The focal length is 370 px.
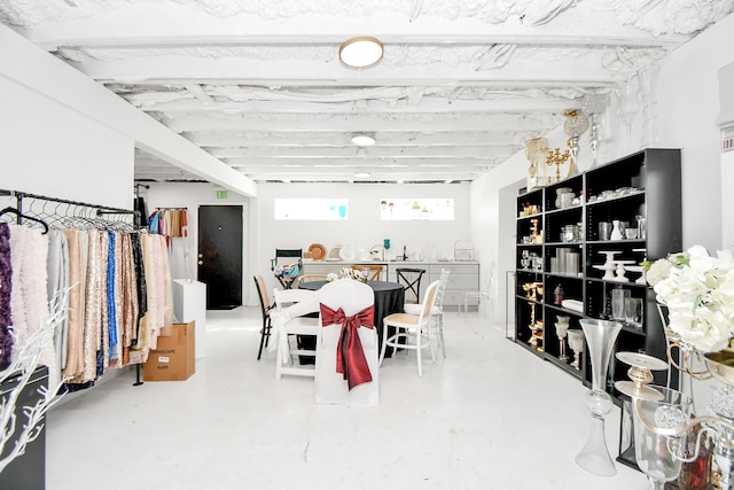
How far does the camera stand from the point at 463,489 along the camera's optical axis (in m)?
1.85

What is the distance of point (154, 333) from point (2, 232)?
1.46 m

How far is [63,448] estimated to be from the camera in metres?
2.21

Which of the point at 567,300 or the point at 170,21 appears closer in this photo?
the point at 170,21

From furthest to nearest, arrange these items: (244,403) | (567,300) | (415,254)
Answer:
(415,254) → (567,300) → (244,403)

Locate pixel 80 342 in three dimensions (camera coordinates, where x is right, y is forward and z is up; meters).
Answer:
(-1.84, 2.40, -0.63)

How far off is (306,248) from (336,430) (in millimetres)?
5587

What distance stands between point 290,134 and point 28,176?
2.77 metres

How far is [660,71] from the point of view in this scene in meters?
2.75

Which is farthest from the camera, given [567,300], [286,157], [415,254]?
[415,254]

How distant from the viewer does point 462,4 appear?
2191 mm

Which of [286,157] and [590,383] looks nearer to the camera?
[590,383]

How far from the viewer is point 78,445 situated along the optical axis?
224cm

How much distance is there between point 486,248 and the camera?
6641mm

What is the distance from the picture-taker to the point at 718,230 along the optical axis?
2312 mm

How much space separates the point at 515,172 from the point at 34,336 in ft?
18.1

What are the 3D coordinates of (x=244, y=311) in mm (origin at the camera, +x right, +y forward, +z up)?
(-2305, 7039, -1255)

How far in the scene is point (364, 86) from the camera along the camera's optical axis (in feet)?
11.3

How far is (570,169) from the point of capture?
12.4 feet

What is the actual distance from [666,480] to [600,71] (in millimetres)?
2885

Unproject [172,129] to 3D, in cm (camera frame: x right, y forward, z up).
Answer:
(-223, 427, 133)

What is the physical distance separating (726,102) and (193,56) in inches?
141
